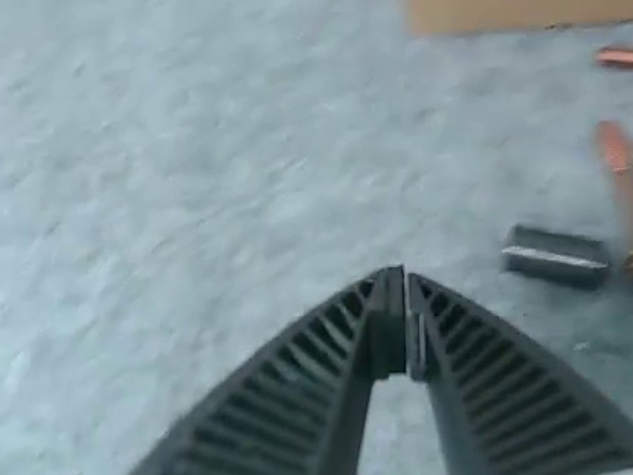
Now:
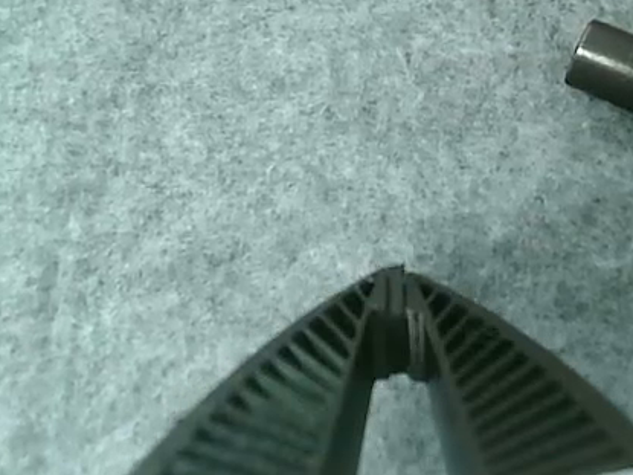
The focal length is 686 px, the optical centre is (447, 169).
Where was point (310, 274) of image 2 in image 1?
hidden
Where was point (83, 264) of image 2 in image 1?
hidden
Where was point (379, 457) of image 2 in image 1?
out of view
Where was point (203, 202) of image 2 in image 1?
hidden
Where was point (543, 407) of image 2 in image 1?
on the gripper
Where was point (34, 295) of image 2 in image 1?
out of view
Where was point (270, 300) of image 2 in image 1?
hidden
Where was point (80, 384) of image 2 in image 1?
out of view
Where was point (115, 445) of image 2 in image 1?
out of view
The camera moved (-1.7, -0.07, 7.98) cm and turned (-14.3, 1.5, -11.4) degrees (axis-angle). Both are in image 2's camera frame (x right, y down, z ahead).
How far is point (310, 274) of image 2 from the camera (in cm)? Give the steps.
Match in image 1: hidden, so can't triangulate
Depth by eye ≈ 16.9 cm
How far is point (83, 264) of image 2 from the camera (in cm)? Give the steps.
Match in image 1: hidden, so can't triangulate
Depth by eye ≈ 17.2 cm
